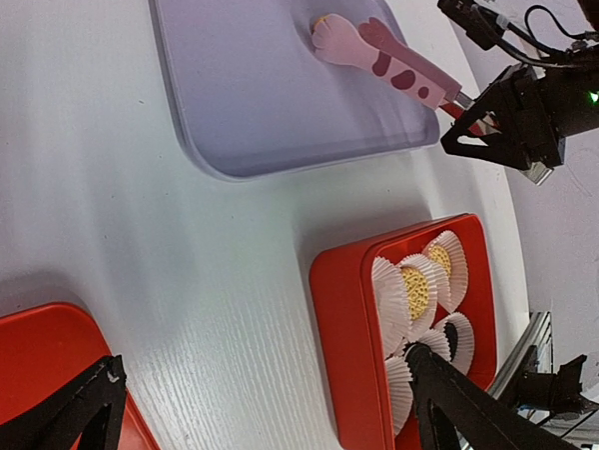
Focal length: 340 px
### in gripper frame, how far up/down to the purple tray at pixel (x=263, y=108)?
4.7 centimeters up

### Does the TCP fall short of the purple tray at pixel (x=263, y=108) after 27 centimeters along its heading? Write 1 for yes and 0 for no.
0

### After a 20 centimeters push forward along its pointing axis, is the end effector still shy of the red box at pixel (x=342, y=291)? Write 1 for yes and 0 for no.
0

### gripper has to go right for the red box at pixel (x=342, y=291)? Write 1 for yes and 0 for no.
1

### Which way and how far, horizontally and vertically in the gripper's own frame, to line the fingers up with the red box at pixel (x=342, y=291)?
4.8 centimeters right, 5.6 centimeters down

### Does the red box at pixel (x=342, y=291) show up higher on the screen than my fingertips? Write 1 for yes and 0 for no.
1

